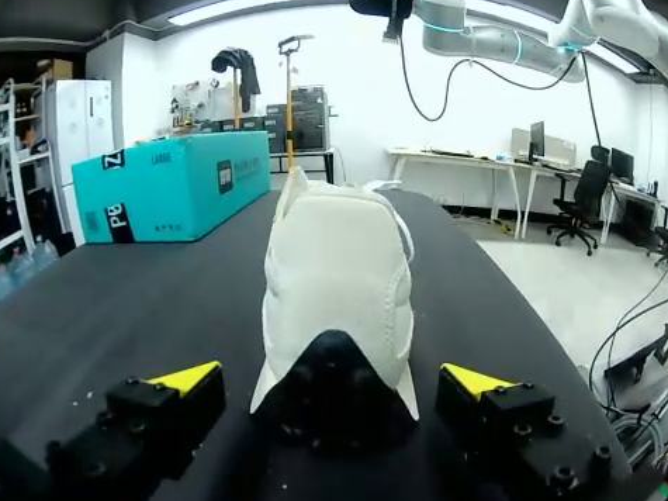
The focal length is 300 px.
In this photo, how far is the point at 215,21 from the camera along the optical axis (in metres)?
2.597

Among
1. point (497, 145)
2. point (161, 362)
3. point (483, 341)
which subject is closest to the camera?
point (161, 362)

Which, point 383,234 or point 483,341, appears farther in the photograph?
point 483,341

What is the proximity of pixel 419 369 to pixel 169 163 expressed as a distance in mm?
398

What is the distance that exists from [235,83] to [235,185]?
93.38 inches

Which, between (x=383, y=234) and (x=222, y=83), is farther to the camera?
(x=222, y=83)

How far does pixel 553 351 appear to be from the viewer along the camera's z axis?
7.05 inches

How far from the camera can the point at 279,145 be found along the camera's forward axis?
8.991 ft

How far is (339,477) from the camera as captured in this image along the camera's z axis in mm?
109

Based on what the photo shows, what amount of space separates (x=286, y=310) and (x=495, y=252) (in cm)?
254.5

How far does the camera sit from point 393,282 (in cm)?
10.4

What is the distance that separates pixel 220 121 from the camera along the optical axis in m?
2.673

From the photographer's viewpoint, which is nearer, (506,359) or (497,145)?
(506,359)

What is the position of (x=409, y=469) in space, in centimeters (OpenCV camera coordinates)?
(3.8, 10.5, 11.1)

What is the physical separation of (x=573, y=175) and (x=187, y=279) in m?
3.373

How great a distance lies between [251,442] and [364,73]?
327.8cm

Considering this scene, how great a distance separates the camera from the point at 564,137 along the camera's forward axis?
8.606 ft

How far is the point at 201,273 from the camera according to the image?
0.313 metres

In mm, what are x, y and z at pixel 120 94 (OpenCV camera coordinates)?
(-2378, -1795, 2341)

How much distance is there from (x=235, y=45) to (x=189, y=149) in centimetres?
338.5

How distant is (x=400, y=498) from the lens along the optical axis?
96 millimetres

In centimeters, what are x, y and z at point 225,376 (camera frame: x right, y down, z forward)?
(-7.0, 8.1, 17.1)

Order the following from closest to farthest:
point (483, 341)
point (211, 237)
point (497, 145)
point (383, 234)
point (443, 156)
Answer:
point (383, 234) < point (483, 341) < point (211, 237) < point (443, 156) < point (497, 145)
